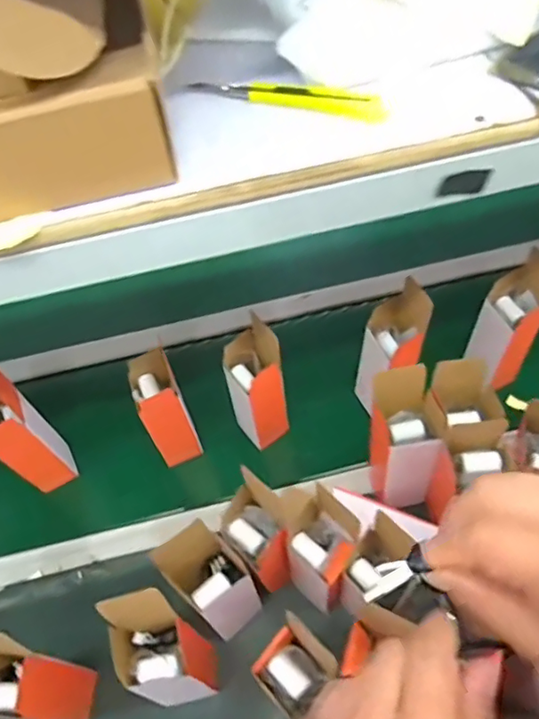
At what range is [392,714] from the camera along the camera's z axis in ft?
0.849

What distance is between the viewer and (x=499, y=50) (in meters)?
0.411

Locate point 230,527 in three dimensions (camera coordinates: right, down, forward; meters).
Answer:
(-0.043, 0.188, 0.617)

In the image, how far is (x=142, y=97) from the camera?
317 millimetres

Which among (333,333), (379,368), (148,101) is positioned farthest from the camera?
(333,333)

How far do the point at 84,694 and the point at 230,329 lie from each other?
22.53 inches

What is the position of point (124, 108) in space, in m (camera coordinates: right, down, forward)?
(-0.085, -0.147, 0.322)

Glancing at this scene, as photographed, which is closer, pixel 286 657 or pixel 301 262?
pixel 286 657

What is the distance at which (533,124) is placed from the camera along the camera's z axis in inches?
14.80

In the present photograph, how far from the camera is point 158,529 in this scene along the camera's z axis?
807 millimetres

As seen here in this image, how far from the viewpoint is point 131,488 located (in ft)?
3.624

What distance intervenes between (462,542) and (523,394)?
72.4 cm

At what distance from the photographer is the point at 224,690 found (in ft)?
2.218

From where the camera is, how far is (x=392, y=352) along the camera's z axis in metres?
0.723

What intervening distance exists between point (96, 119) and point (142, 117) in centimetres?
2.9

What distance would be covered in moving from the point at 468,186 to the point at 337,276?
0.938 m

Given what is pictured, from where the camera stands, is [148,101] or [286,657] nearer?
[148,101]

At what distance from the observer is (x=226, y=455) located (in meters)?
0.988

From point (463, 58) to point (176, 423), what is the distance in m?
0.520

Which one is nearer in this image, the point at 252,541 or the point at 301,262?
the point at 252,541

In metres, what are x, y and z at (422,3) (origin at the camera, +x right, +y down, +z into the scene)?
(0.117, -0.273, 0.421)

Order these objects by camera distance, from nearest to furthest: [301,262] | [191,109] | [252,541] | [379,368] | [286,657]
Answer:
[191,109], [286,657], [252,541], [379,368], [301,262]

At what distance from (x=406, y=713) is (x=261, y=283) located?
1187mm
